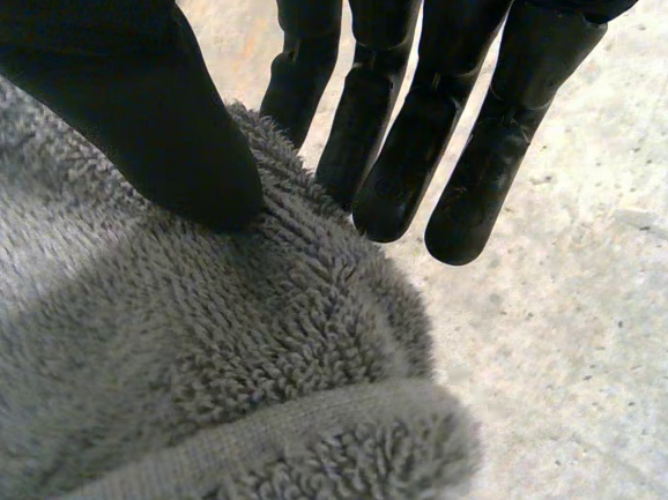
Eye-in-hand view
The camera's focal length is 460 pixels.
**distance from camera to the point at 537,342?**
0.581 metres

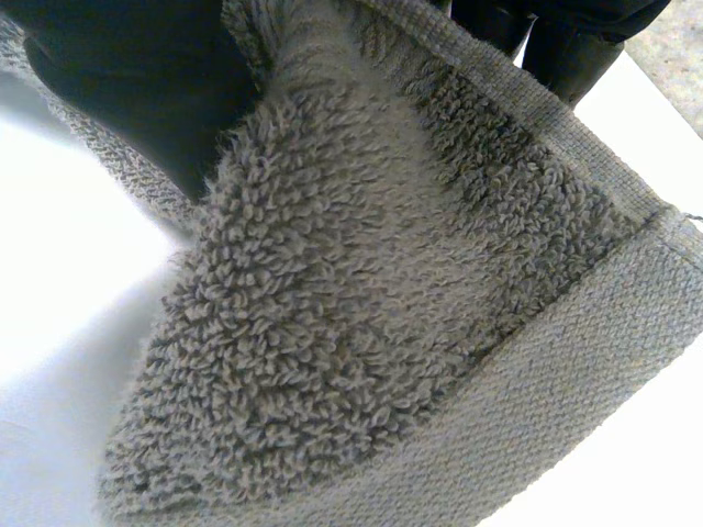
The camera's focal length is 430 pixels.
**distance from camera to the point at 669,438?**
0.303 metres

